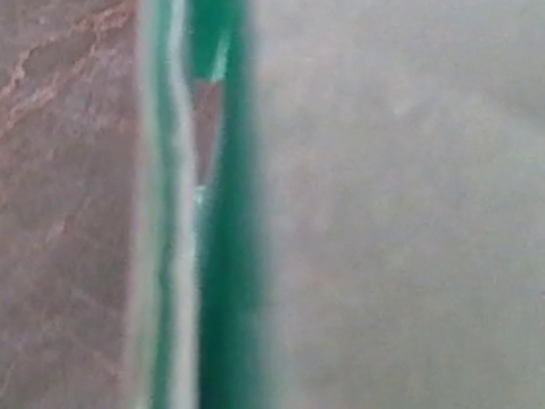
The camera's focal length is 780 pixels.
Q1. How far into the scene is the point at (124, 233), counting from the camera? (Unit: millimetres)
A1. Looks like 134 millimetres.

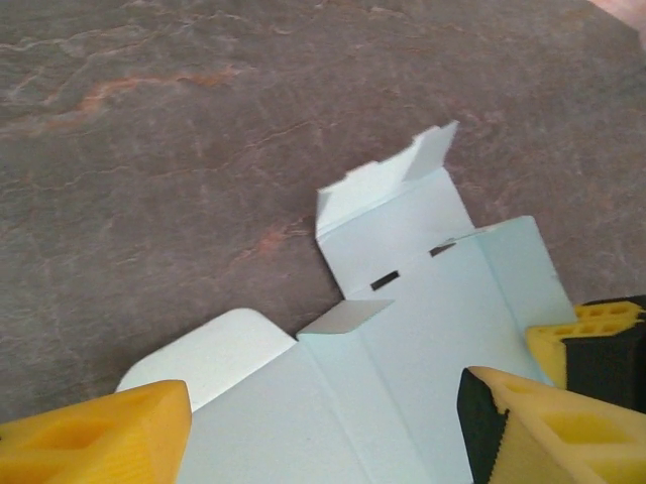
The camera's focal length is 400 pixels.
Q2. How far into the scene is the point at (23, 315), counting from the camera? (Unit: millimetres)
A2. Looks like 165 millimetres.

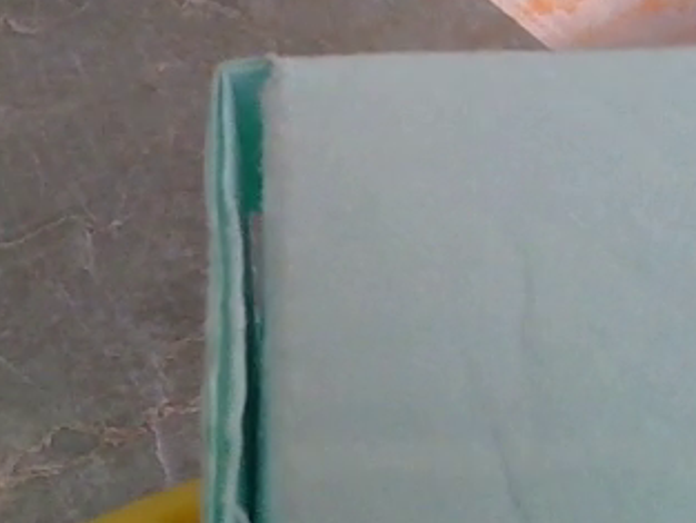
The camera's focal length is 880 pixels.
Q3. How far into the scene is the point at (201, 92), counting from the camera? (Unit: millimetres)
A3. Looks like 328 millimetres.

